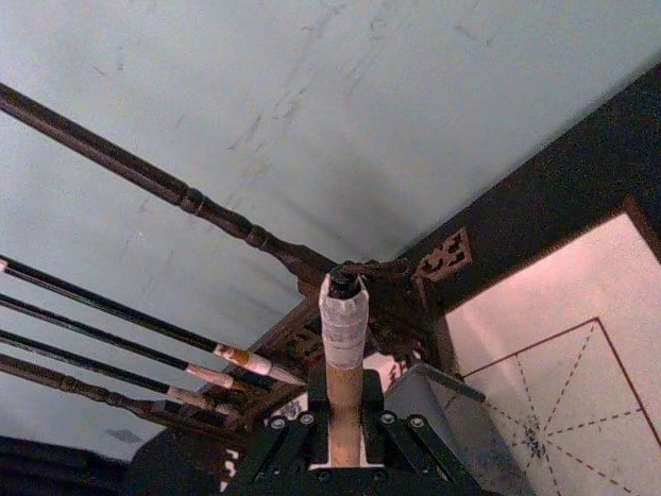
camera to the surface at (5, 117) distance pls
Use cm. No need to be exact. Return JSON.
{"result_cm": 31}
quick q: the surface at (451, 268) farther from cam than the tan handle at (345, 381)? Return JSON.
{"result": true}
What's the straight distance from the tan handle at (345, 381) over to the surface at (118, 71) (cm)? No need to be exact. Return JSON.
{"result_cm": 26}
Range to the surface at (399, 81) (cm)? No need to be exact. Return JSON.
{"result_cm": 29}
